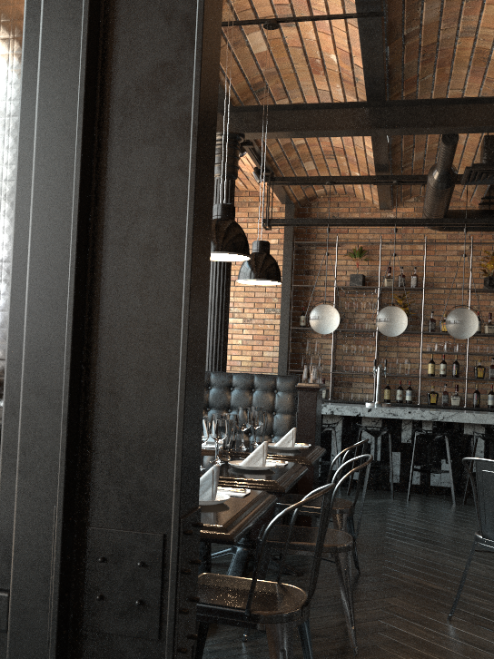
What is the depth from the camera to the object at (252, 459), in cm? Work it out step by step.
Opposite edges: (230, 467), (268, 445)
Real size across the view: about 21.4 cm
Size in the image = sqrt((268 - 230)^2 + (467 - 445)^2) = 44 px
Focal length: about 810 px
Depth = focal length * real size / size in the image = 810 * 21.4 / 44 = 394.0 cm
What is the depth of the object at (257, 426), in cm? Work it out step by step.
Opposite edges: (253, 406), (255, 444)
Real size across the view: about 24.2 cm
Size in the image = sqrt((255 - 253)^2 + (444 - 406)^2) = 38 px
Depth = focal length * real size / size in the image = 810 * 24.2 / 38 = 515.8 cm
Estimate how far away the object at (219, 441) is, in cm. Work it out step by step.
Opposite edges: (221, 414), (225, 462)
Real size across the view: about 24.2 cm
Size in the image = sqrt((225 - 221)^2 + (462 - 414)^2) = 48 px
Depth = focal length * real size / size in the image = 810 * 24.2 / 48 = 408.4 cm
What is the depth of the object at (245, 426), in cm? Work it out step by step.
Opposite edges: (242, 407), (247, 451)
Real size across the view: about 26.7 cm
Size in the image = sqrt((247 - 242)^2 + (451 - 407)^2) = 44 px
Depth = focal length * real size / size in the image = 810 * 26.7 / 44 = 491.5 cm
